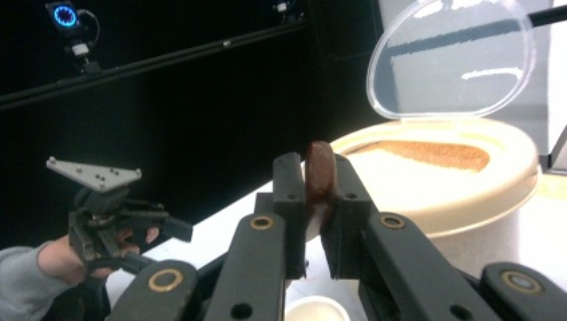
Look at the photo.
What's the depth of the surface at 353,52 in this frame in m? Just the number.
1.53

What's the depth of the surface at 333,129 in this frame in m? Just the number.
1.65

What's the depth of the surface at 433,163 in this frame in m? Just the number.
0.29

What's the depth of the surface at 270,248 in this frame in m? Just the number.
0.06

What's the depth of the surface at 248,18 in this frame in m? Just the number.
1.32

